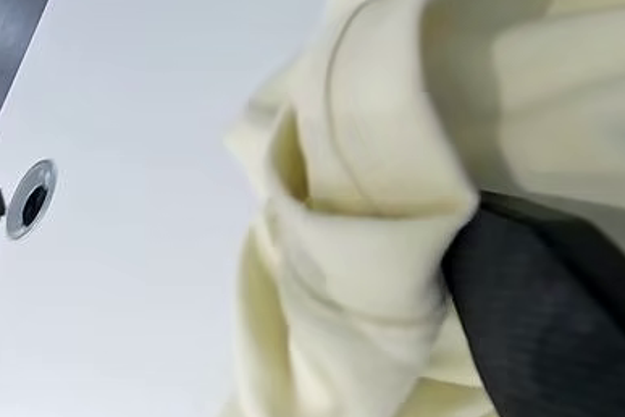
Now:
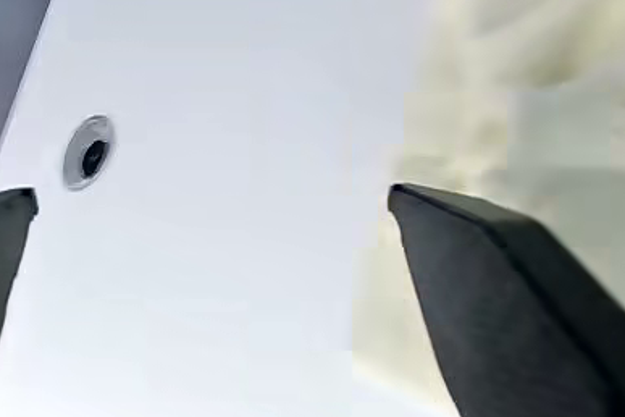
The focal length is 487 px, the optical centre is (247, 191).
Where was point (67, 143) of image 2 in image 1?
[16, 185]
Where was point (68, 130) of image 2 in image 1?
[22, 175]
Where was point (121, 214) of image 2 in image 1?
[44, 268]
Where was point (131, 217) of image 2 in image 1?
[51, 272]
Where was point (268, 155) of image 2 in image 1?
[172, 213]
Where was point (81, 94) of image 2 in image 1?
[38, 139]
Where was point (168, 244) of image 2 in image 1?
[74, 306]
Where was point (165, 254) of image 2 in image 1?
[69, 317]
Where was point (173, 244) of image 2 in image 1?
[78, 306]
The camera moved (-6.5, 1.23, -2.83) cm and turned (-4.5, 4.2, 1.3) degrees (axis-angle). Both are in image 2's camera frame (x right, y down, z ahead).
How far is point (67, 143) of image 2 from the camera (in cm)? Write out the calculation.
In image 1: (16, 185)
Lens distortion: small
Corrected for the turn = (16, 185) rotated by (4.5, -4.2, -1.3) degrees = (-31, 152)
Shift in x = -31 − 67 = -98 px
Pixels from centre = -31 − 247 = -278 px
Depth = (focal length × move right − pixels from centre × move ahead) ÷ shift = (487 × (-6.5) − (-278) × (-2.83)) ÷ (-98) = (-3165.5 − 786.74) ÷ (-98) = -3952.24 ÷ (-98) = 40.3 cm
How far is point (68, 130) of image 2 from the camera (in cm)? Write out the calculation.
In image 1: (22, 175)
Lens distortion: small
Corrected for the turn = (22, 175) rotated by (4.5, -4.2, -1.3) degrees = (-25, 141)
Shift in x = -25 − 68 = -93 px
Pixels from centre = -25 − 247 = -272 px
Depth = (focal length × move right − pixels from centre × move ahead) ÷ shift = (487 × (-6.5) − (-272) × (-2.83)) ÷ (-93) = (-3165.5 − 769.76) ÷ (-93) = -3935.26 ÷ (-93) = 42.3 cm
